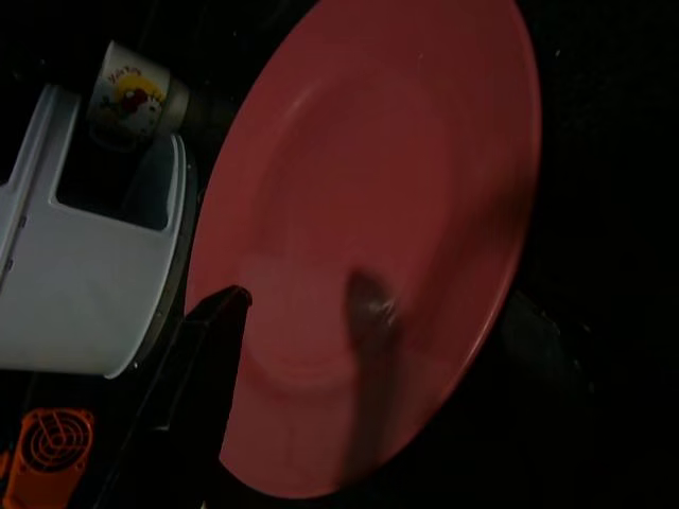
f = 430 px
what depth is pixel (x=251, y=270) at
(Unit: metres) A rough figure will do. 0.23
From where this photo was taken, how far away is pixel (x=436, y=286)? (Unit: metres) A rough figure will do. 0.12
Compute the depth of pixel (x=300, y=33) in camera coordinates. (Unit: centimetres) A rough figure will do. 22
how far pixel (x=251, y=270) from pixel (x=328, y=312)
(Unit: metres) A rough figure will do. 0.08
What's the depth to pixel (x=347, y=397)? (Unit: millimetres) 141
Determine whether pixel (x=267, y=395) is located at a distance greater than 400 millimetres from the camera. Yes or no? no
